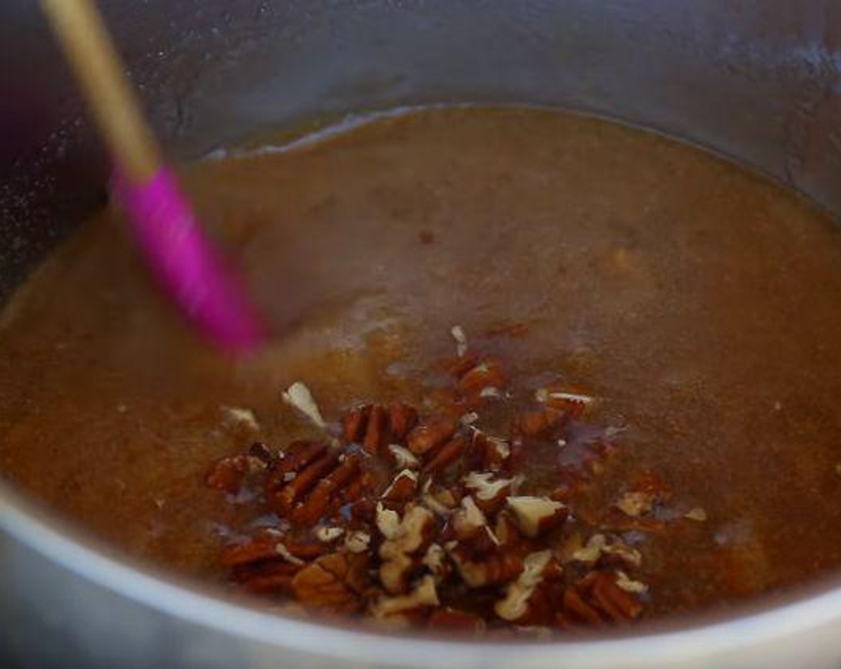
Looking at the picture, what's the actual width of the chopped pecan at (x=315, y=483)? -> 0.7 in
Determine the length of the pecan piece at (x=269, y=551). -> 1.0 in
